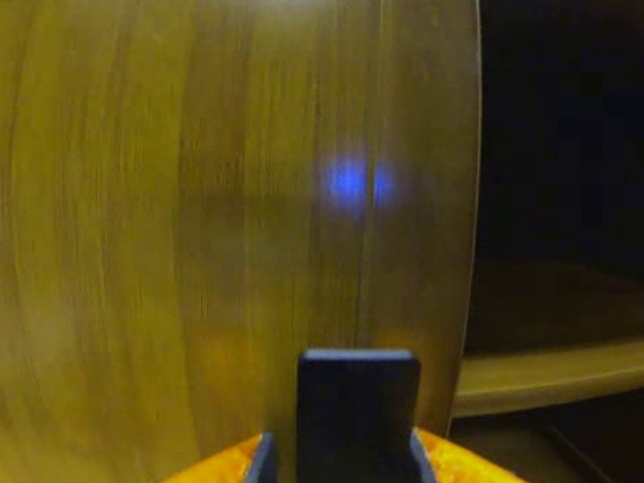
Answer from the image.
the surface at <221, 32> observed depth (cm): 11.2
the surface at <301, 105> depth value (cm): 11.8
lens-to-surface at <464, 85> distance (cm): 11.7
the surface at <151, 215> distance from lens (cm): 11.9
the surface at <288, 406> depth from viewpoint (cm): 13.2
